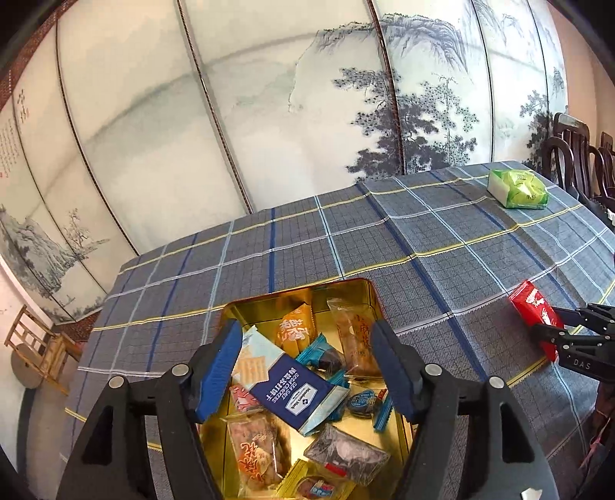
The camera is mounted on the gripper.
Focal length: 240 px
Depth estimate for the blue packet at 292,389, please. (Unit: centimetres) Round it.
about 19cm

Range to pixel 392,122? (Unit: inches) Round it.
about 22in

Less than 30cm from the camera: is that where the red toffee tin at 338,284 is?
yes

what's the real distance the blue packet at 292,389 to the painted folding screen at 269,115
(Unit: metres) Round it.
about 0.62m

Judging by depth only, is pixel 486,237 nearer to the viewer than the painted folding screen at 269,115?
yes

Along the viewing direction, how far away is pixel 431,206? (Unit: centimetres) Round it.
about 41cm

